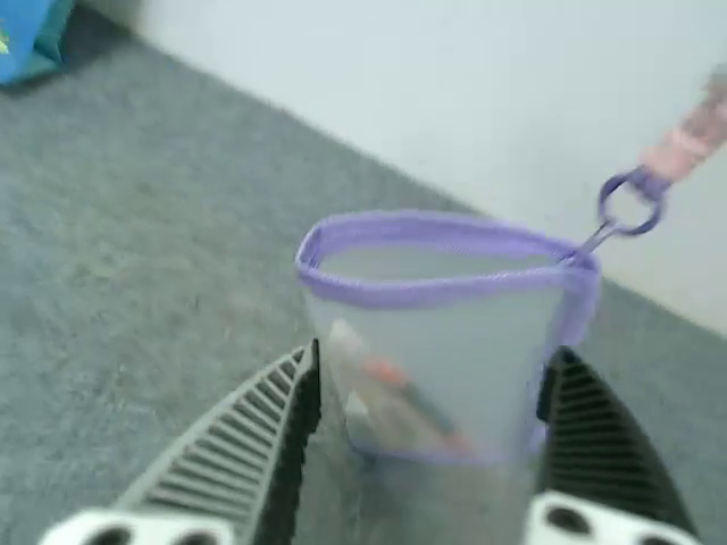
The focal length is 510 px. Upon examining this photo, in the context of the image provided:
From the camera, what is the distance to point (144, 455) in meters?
0.30

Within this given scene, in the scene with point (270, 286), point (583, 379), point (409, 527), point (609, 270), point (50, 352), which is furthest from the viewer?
point (609, 270)

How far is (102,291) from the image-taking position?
1.149ft

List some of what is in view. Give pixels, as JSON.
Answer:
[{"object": "pouch", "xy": [456, 330]}, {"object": "zip pull ring", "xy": [628, 209]}]

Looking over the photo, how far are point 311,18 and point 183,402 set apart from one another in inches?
14.18

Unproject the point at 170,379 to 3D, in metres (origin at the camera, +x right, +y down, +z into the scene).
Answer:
(-0.124, 0.069, 0.334)

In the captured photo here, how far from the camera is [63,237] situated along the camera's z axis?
362 millimetres

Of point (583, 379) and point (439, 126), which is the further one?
point (439, 126)

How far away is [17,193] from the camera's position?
0.37m

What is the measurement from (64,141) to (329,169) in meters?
0.23

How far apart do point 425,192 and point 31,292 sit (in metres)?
0.39

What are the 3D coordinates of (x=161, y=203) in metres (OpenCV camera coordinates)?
(-0.161, -0.056, 0.415)

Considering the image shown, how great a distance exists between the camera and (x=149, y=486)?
8.2cm

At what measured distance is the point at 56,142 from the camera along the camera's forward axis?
1.344 feet

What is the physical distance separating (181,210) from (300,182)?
0.12 metres

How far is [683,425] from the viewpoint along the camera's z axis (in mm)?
519

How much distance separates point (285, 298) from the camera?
16.09 inches

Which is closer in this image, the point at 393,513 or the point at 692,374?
the point at 393,513
